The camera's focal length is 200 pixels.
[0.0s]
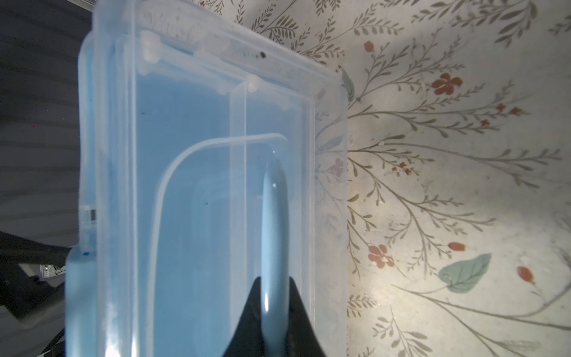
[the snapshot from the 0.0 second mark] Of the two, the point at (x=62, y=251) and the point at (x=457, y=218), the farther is the point at (x=457, y=218).
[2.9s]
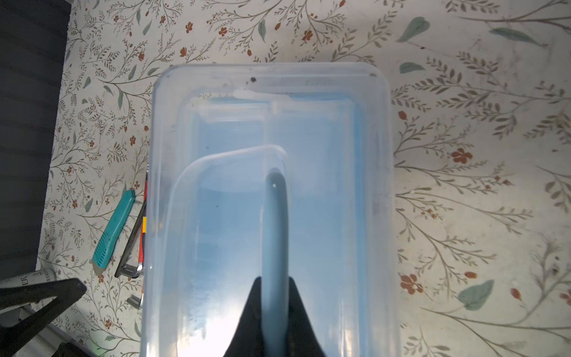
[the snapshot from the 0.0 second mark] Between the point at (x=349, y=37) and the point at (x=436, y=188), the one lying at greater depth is the point at (x=349, y=37).
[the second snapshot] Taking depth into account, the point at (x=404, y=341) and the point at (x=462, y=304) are 6.3 cm apart.
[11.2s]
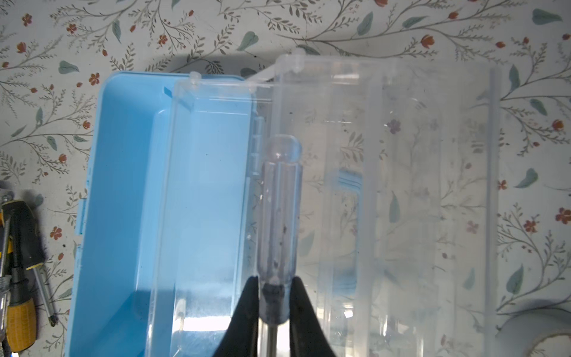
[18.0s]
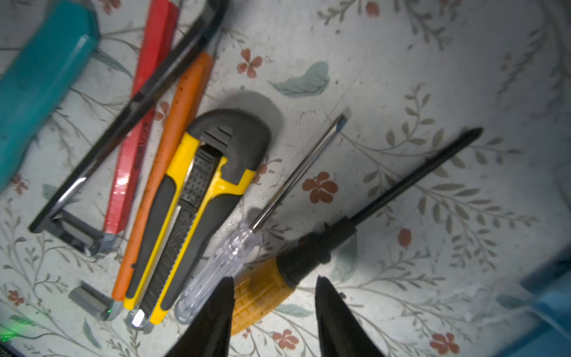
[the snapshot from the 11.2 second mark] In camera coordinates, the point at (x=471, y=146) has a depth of 22.9 cm.
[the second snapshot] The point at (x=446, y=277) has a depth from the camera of 18.9 cm.
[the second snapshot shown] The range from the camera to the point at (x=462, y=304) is 18.3 cm.
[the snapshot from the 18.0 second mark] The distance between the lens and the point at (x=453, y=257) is 9.9 cm.
